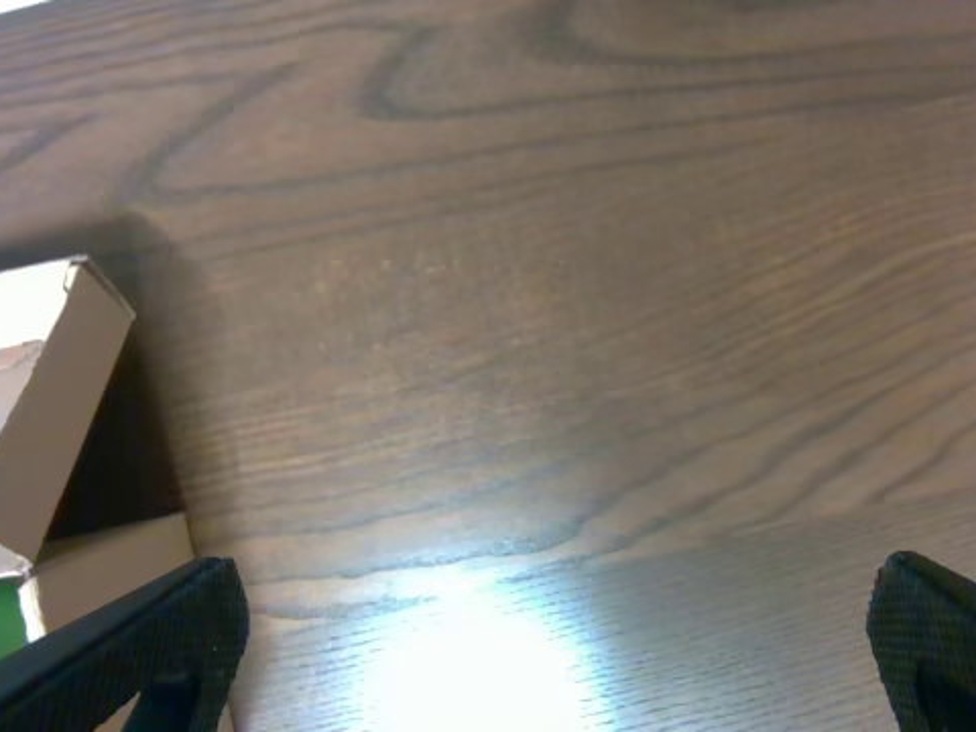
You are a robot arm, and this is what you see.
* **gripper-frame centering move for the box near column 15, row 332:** 264mm left; 47mm down
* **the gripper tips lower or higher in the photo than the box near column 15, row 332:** lower
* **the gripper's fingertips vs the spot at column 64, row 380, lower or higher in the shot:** lower
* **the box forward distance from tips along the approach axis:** 222mm
